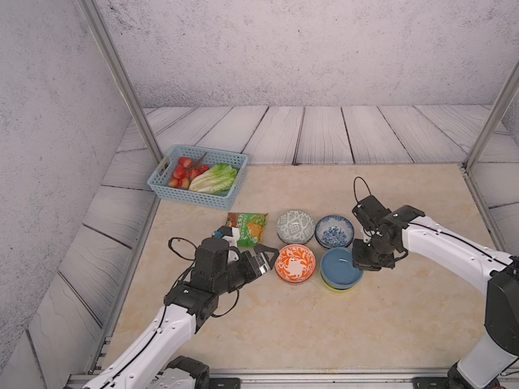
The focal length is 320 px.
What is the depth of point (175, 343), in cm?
53.4
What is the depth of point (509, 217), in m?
1.059
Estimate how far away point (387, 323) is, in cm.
86.1
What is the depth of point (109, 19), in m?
0.871
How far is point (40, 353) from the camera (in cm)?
67.9
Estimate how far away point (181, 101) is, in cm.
106.2
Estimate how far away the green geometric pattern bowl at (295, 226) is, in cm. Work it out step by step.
Opposite edges: (278, 218), (312, 235)
Physical size ≈ 11.5 cm
Size in the image = √((312 - 278)² + (235 - 218)²) = 38 px
Depth = focal length × physical size / size in the image = 320 × 11.5 / 38 = 96.8 cm
